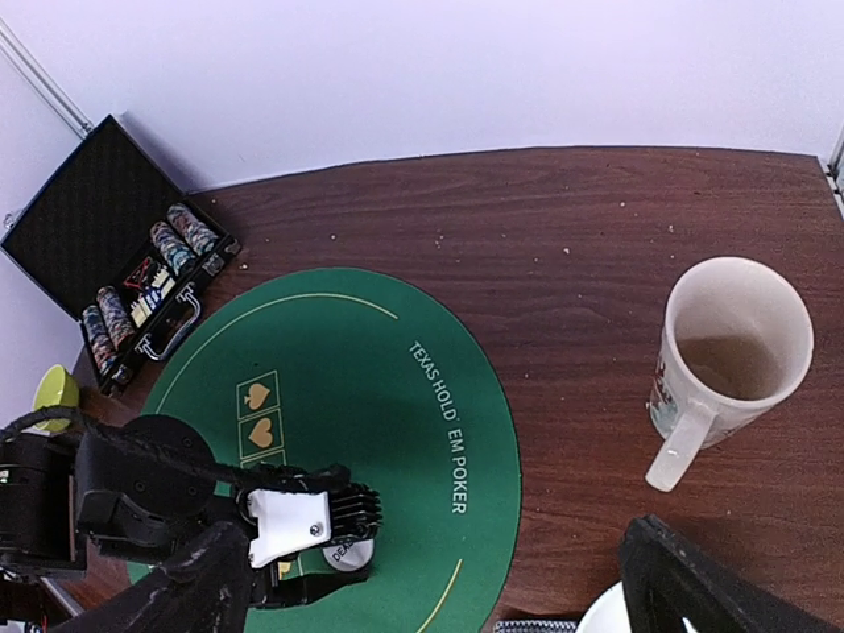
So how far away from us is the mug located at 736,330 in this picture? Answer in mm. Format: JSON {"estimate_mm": 255}
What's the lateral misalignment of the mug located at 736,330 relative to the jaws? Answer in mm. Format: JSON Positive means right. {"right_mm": 209}
